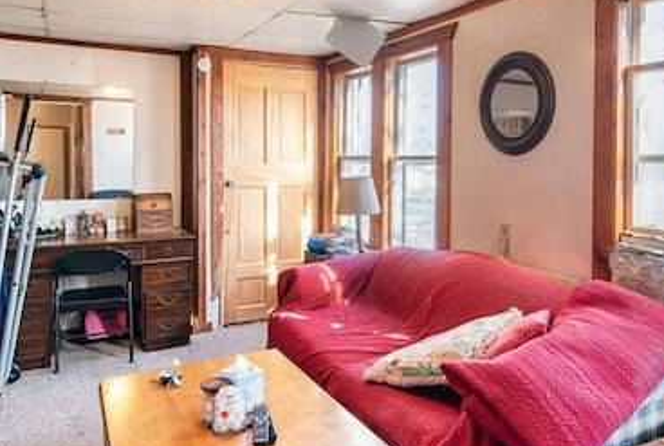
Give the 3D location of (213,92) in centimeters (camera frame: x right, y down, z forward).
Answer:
(-94, -104, 431)

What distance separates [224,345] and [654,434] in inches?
115

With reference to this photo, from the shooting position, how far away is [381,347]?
2.70m

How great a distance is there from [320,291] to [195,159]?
168 cm

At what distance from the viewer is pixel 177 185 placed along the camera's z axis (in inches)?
184

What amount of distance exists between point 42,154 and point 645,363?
401 centimetres

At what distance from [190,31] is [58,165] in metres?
1.44

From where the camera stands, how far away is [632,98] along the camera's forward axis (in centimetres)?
231

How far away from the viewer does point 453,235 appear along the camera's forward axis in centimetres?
335

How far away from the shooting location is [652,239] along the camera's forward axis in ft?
7.39

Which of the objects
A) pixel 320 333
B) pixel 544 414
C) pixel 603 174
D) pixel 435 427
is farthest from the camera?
pixel 320 333

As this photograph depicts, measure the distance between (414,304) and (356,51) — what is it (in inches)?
66.0

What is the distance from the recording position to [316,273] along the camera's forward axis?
134 inches

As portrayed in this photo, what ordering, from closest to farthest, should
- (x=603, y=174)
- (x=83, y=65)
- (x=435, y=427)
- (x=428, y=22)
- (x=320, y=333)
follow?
1. (x=435, y=427)
2. (x=603, y=174)
3. (x=320, y=333)
4. (x=428, y=22)
5. (x=83, y=65)

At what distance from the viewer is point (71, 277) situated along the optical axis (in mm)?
4075

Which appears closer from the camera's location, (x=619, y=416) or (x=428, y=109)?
(x=619, y=416)

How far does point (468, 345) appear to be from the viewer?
2167 millimetres

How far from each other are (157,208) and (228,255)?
68 cm

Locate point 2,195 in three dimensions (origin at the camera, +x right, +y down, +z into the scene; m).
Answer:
(-2.34, -0.21, 3.97)

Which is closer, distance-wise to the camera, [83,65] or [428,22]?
[428,22]

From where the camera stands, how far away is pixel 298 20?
3.52 meters

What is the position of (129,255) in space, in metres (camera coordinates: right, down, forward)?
(-1.40, 0.21, 3.88)

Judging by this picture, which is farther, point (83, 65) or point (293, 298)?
point (83, 65)
